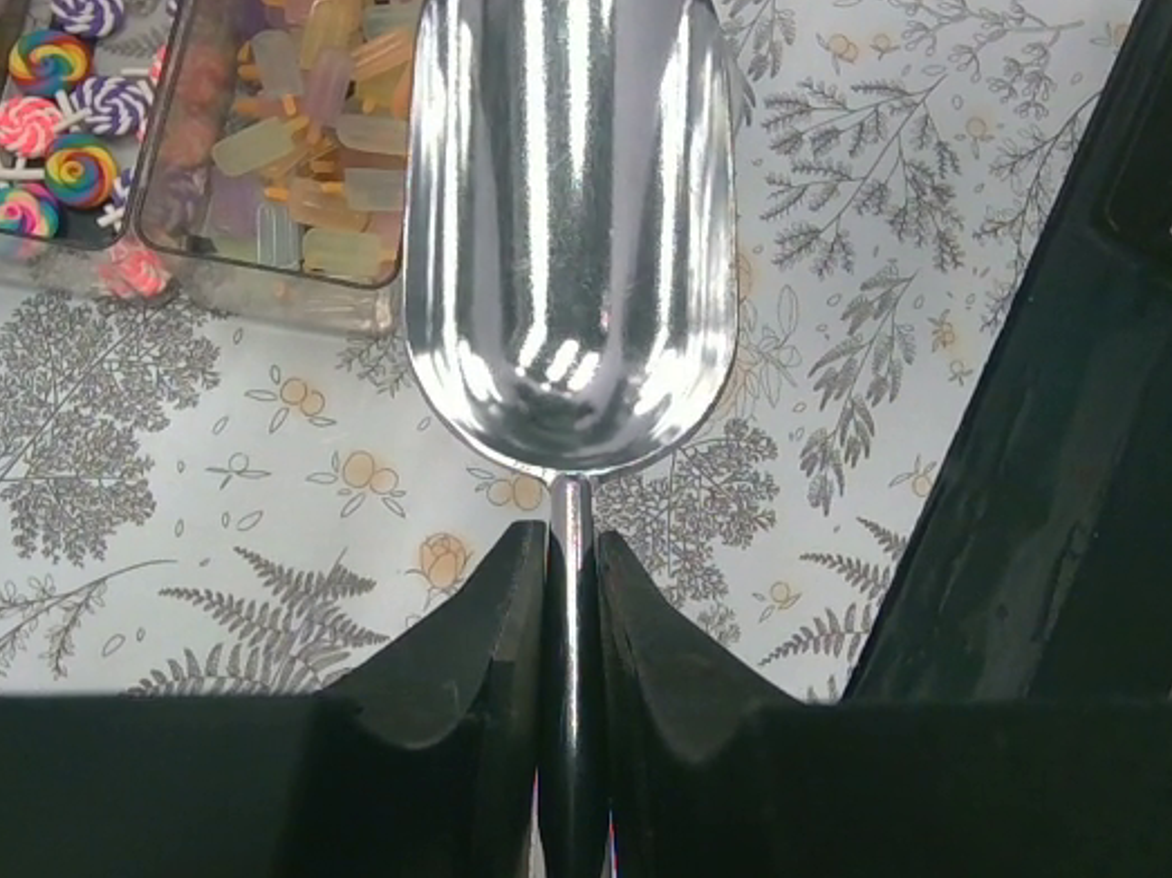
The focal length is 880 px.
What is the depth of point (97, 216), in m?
0.31
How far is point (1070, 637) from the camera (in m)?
0.34
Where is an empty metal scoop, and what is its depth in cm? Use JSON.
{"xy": [570, 184], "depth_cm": 14.7}
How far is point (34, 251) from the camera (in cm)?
27.8
